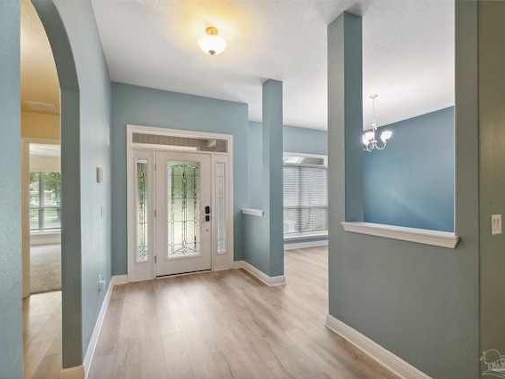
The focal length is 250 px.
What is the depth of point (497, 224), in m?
1.466
